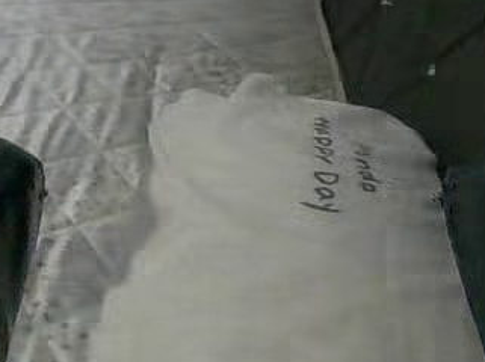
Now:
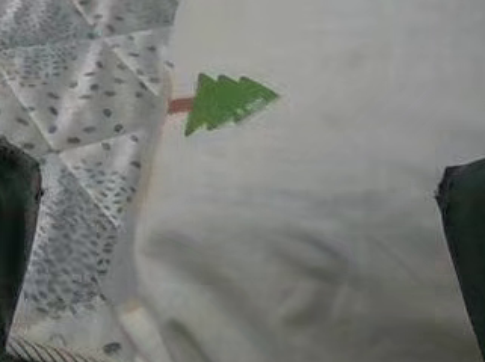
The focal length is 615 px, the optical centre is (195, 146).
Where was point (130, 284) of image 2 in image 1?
out of view
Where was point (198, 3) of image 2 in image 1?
[108, 350]
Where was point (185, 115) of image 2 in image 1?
out of view
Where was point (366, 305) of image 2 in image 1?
out of view
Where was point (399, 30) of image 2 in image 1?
out of view
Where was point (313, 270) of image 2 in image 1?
out of view
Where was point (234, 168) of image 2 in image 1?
out of view
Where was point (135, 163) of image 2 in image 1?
out of view
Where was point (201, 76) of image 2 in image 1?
out of view
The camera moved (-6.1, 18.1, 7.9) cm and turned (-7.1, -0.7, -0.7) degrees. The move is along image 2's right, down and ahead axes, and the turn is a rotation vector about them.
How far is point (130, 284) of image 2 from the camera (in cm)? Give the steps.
Same point in image 1: out of view, so can't triangulate
Estimated depth ≈ 31.4 cm
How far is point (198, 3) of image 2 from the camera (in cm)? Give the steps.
Same point in image 1: (108, 350)
Lens distortion: small
With the camera's turn undone = (108, 350) rotated by (7.1, 0.7, 0.7) degrees = (116, 267)
Shift in y = 267 − 3 = 264 px
Pixels from centre = 267 − 146 = 121 px
Depth = (focal length × move down − pixels from centre × move ahead) ÷ shift = (615 × 18.1 − 121 × 7.9) ÷ 264 = (11131.5 − 955.9) ÷ 264 = 10175.6 ÷ 264 = 38.5 cm
